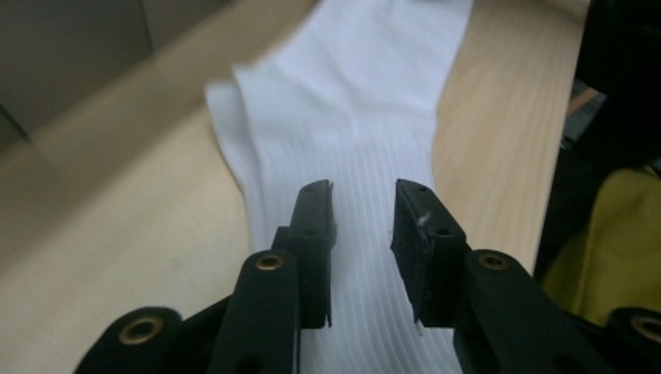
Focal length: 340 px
closer: the point at x=19, y=243 or the point at x=586, y=220: The point at x=19, y=243
the point at x=217, y=81 or the point at x=585, y=228 nearer camera: The point at x=217, y=81
the point at x=540, y=190 or the point at x=345, y=211 in front: The point at x=345, y=211
the point at x=103, y=28 depth: 4.7 in
distance the point at x=345, y=211 to the point at x=586, y=220: 8.0 in
est. distance the point at x=217, y=81 to the point at x=585, y=228: 9.5 in
